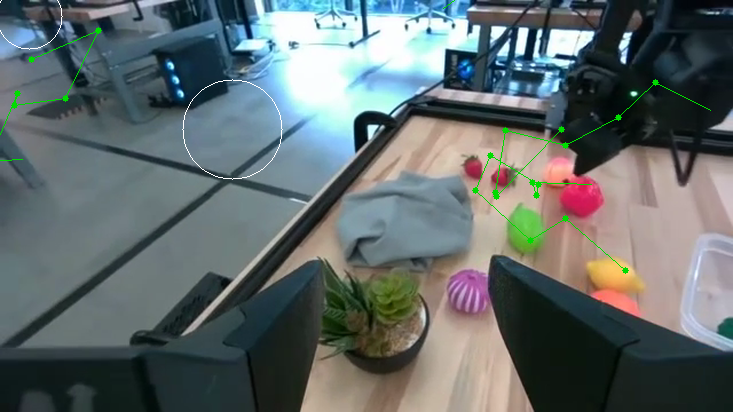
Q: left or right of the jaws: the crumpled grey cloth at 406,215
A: Right.
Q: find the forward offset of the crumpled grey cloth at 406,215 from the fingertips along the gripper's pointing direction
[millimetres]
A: Approximately 386 mm.
